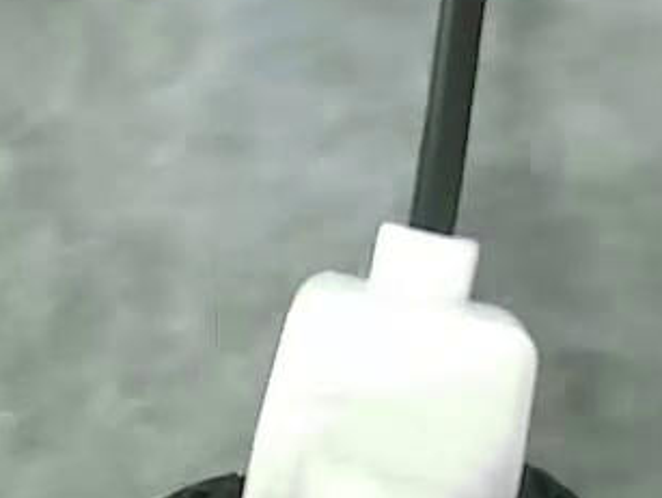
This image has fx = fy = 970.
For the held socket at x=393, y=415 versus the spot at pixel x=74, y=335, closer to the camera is the held socket at x=393, y=415.
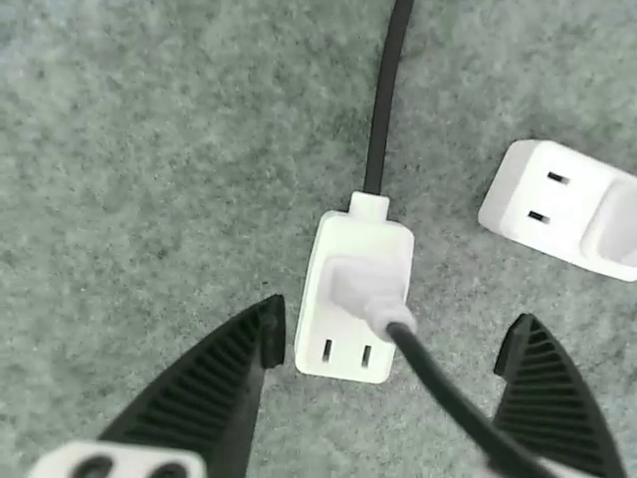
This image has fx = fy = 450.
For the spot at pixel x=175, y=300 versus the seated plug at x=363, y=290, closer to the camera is the seated plug at x=363, y=290.
